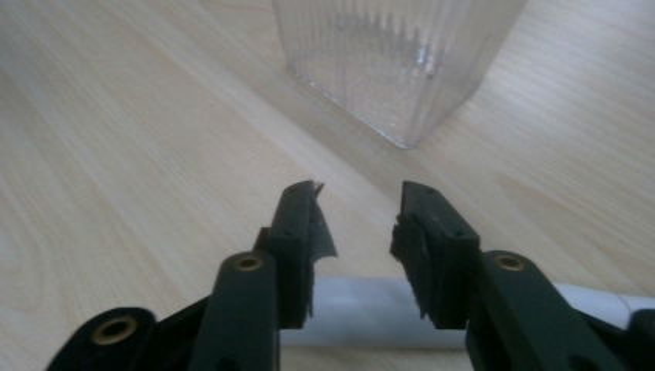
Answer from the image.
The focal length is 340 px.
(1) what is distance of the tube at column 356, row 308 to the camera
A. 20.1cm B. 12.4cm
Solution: B
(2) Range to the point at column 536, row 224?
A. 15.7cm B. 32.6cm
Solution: A
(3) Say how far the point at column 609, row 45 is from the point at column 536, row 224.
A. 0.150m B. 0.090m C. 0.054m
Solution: A
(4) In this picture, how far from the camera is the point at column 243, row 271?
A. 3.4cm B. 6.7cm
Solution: B
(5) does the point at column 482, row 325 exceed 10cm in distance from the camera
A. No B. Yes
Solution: A
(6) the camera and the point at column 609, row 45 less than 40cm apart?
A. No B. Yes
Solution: B
